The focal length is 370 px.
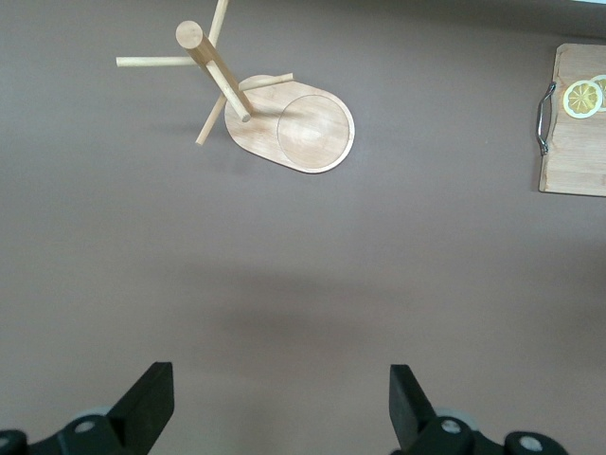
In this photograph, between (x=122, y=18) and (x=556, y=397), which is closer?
(x=122, y=18)

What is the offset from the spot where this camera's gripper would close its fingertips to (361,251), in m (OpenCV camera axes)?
(0.105, -0.027, 0.470)

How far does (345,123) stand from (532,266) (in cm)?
40.9

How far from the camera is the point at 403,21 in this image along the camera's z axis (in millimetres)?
597

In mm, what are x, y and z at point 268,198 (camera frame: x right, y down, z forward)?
(-64, -56, 627)

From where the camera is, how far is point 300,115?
1.988 ft

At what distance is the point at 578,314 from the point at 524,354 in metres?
0.117

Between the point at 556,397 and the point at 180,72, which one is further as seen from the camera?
the point at 556,397

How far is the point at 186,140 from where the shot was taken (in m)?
0.618

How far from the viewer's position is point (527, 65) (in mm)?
603

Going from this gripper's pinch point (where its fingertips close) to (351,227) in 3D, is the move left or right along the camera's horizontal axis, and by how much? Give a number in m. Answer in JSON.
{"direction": "right", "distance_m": 0.089}

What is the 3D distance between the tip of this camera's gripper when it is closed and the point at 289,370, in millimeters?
525

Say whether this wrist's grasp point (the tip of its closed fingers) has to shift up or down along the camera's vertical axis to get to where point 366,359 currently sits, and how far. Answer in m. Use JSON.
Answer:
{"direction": "down", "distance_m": 0.166}

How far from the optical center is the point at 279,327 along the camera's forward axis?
2.126 ft

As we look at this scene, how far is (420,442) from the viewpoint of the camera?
3.86 inches

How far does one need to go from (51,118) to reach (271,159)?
0.379m

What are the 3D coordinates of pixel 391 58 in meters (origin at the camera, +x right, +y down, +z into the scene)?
(0.141, -0.286, 0.603)

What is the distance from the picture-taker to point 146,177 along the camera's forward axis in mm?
625

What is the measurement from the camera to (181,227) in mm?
632

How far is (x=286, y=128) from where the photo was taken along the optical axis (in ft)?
1.996

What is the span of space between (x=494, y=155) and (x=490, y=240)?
5.65 inches

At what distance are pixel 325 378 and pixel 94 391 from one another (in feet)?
1.380

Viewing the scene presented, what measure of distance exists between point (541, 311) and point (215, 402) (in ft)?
1.980

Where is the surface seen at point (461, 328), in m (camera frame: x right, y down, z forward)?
(0.275, 0.171, 0.646)

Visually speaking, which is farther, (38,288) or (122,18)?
(38,288)
